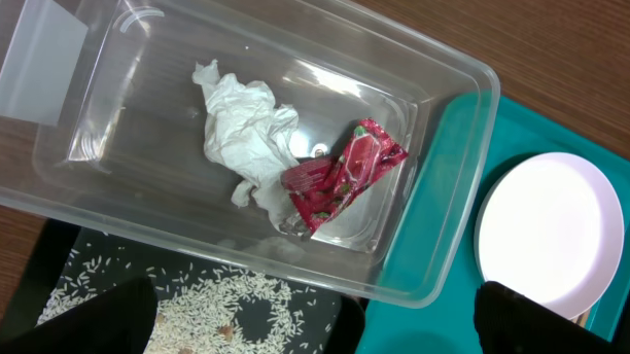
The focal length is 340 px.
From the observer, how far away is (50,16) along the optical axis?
8.83 inches

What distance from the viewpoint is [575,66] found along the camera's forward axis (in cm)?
38.4

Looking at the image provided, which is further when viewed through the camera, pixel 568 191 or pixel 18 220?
pixel 568 191

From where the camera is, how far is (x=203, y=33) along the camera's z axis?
0.995 ft

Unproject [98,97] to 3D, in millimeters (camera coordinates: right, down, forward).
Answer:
(-185, -68, 284)

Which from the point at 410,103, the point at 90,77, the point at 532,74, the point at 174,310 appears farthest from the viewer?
the point at 532,74

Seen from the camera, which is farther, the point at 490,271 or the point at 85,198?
the point at 490,271

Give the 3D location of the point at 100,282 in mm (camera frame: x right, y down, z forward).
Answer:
(-189, 93, 294)

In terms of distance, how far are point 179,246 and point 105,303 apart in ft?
0.465

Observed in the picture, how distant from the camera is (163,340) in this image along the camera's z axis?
303 mm

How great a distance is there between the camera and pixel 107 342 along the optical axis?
0.075 metres

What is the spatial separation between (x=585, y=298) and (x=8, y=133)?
0.574m

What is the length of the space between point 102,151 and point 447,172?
0.298m

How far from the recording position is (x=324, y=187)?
0.951ft

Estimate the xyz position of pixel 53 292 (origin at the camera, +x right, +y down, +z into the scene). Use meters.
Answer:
(-0.226, 0.100, 0.287)

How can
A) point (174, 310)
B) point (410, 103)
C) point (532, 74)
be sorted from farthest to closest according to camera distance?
point (532, 74) > point (410, 103) > point (174, 310)

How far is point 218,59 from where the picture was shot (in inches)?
12.09

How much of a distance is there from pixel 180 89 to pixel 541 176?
1.279 ft

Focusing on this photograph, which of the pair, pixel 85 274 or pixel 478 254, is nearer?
pixel 85 274

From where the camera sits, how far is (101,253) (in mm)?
294

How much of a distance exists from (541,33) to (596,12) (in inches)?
3.15

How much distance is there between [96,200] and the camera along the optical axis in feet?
0.937

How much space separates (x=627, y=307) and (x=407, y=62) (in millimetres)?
406
